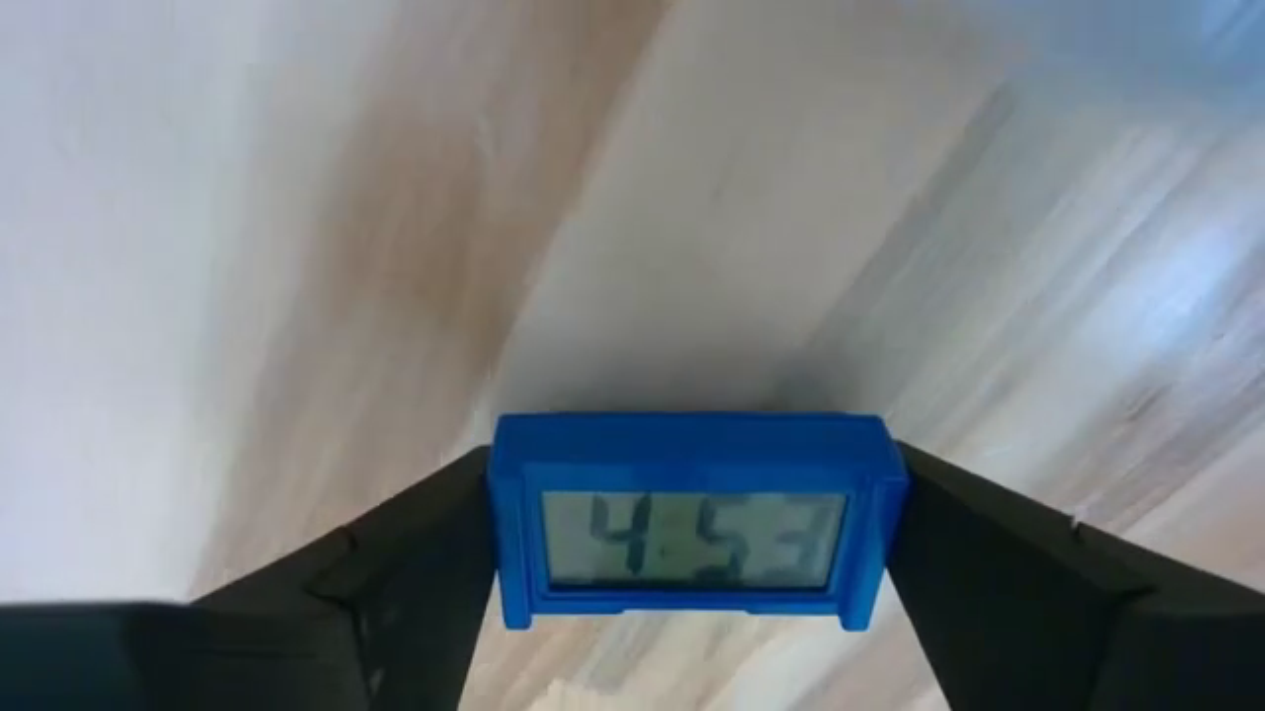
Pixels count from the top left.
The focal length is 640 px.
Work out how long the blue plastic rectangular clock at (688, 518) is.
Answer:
Roughly 0.059 meters
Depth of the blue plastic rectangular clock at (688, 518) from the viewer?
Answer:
Roughly 0.095 meters
